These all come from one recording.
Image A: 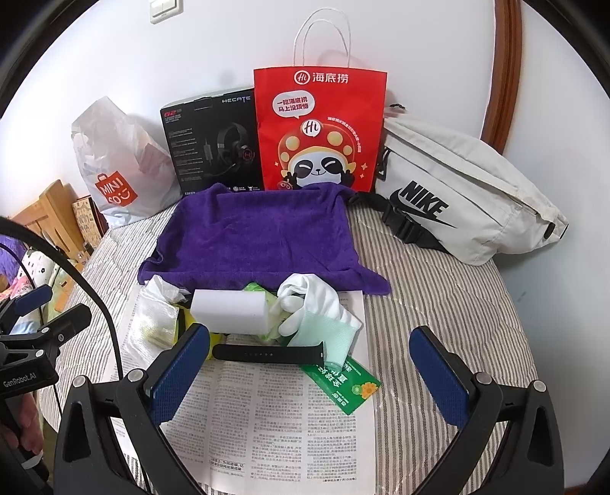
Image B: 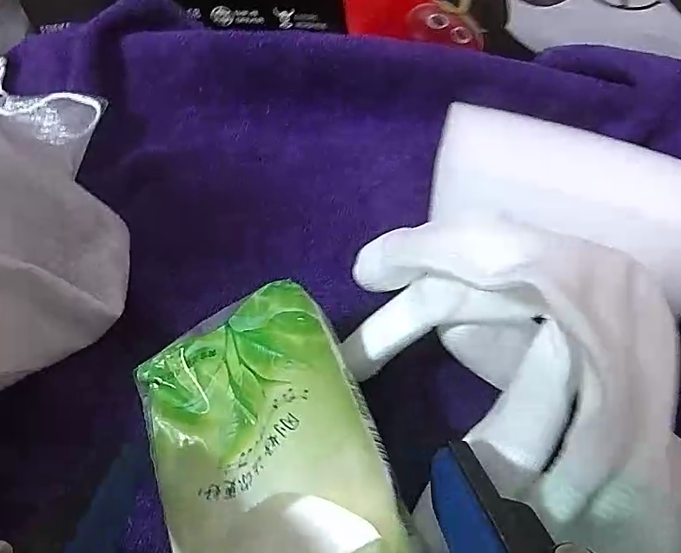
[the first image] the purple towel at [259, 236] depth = 39.9 cm
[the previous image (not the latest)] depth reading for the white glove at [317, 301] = 26.4 cm
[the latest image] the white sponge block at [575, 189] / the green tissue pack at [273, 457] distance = 9.5 cm
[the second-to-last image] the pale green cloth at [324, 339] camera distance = 26.4 cm
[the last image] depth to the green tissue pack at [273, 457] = 11.3 cm
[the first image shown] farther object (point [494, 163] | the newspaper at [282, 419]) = Point [494, 163]
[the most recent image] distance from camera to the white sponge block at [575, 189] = 12.0 cm
